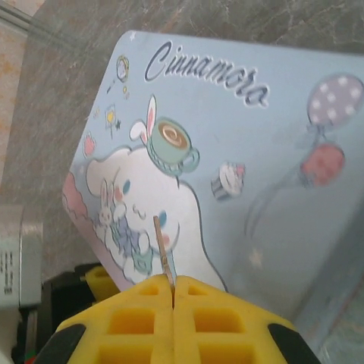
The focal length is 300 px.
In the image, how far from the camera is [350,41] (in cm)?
16.4

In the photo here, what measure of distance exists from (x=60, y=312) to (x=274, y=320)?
15.1cm

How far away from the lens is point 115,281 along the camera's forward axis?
0.155m

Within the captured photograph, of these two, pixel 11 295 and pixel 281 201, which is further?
pixel 11 295

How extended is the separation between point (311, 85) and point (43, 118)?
49.3 centimetres

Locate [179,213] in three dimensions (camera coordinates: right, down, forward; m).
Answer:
(-0.001, 0.014, 0.130)

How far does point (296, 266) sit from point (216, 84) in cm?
7.8

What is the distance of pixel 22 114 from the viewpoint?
0.580 metres

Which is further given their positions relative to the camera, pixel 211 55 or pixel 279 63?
pixel 211 55

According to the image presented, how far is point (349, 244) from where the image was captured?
9.5cm

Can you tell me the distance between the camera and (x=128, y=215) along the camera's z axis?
155 millimetres

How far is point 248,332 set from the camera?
0.062 meters

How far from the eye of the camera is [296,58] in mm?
104

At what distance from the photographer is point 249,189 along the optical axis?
0.356ft

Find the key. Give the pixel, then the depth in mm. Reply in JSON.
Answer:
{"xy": [164, 259], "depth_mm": 126}

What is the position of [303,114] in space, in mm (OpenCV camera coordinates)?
(40, -22, 98)

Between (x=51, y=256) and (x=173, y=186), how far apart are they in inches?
12.47
